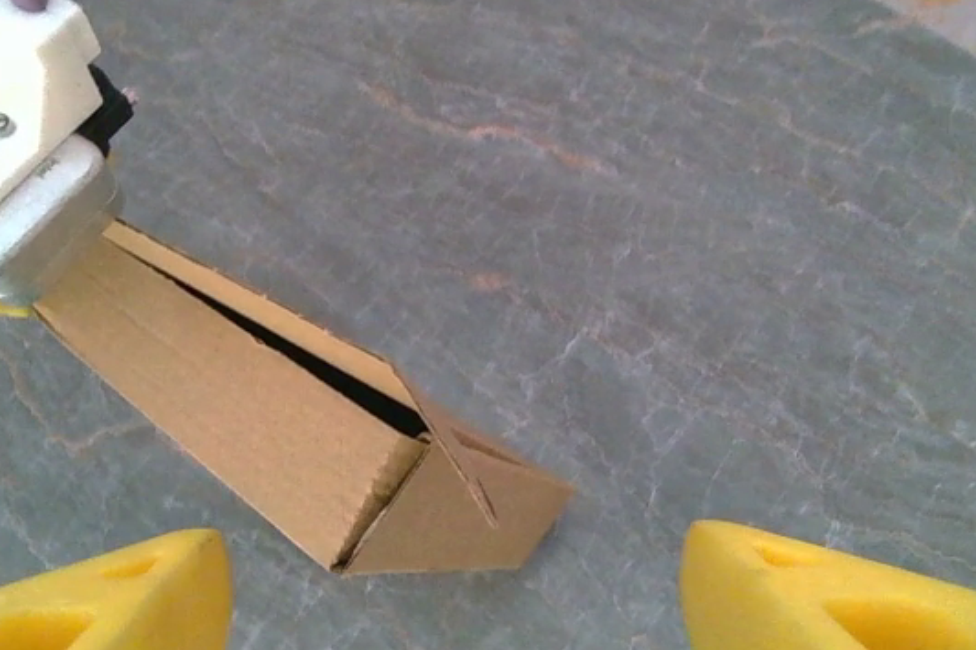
Operator: how far is the cardboard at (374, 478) away from the gripper tips
Tell me briefly.
Robot: Estimated at 0.090m.
